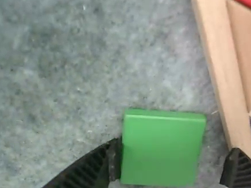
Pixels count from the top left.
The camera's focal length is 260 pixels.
(1) Range to the wooden tray at <216, 49>? Use inches. A rough figure will do.
Solution: 4
(2) With the gripper opened to 0.62 inches, will the green square at <162, 150> fit between the fingers? Write 1 for yes and 0 for no.
Solution: 0
